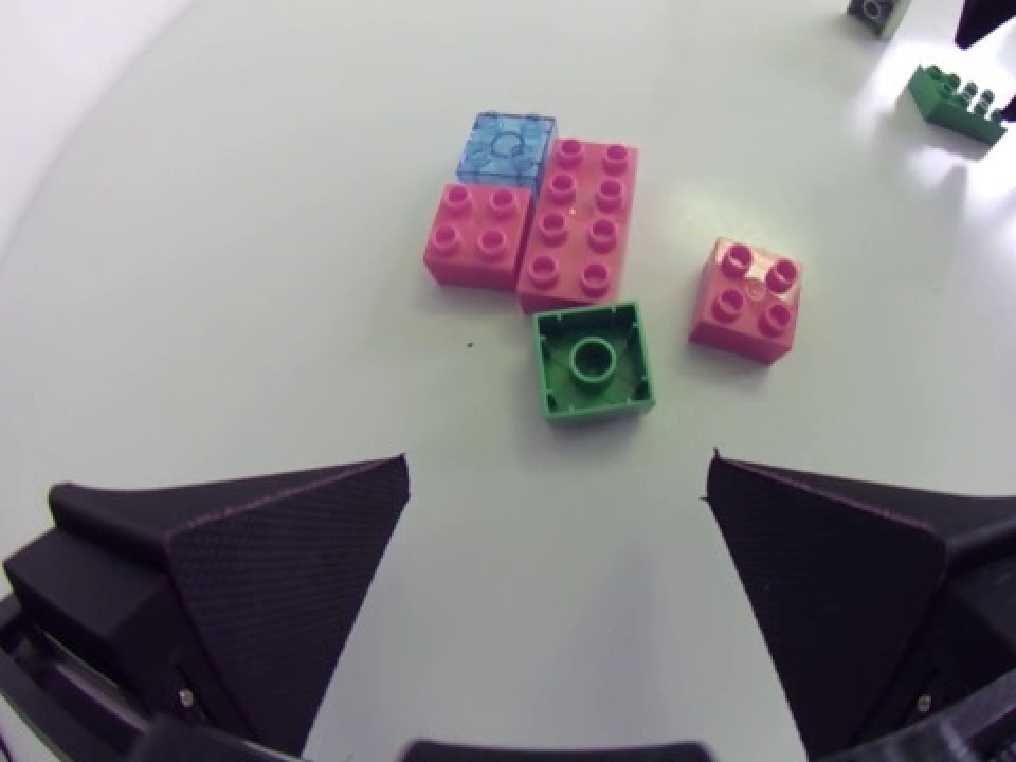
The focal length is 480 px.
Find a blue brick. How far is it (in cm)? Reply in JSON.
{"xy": [506, 147], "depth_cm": 16.6}
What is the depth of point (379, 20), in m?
0.228
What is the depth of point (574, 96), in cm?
19.4
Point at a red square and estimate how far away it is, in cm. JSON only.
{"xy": [475, 233], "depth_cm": 15.4}
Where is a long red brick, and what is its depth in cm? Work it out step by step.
Location: (576, 219)
Edge pixels: (534, 218), (625, 236)
Size in pixels = sqrt((625 - 534)^2 + (236 - 218)^2) = 93 px
Real size ≈ 3.0 cm
Depth = focal length * real size / size in pixels = 480 * 3.0 / 93 = 15.5 cm
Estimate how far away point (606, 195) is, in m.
0.150
